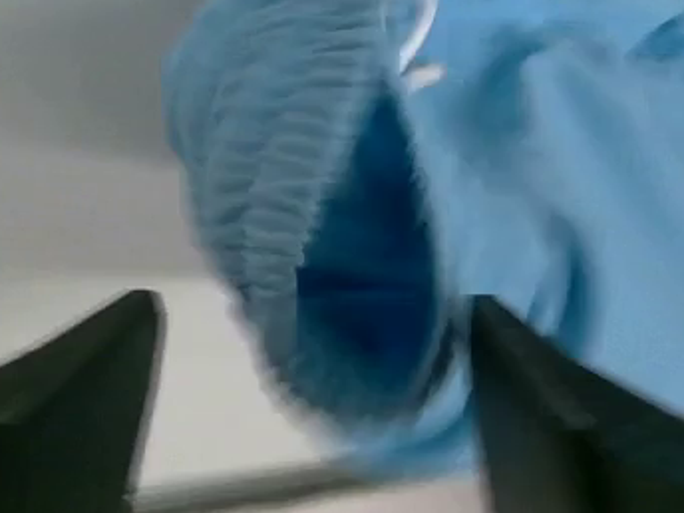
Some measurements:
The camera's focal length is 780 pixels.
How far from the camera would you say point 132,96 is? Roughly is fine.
289 mm
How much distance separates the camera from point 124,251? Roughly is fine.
327 mm
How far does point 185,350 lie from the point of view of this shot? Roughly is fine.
374 mm
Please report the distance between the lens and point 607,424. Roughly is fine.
84 mm
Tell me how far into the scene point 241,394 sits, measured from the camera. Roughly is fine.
410 mm
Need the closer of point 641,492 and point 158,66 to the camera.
Point 641,492
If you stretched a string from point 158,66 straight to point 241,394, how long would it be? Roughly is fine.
189 mm
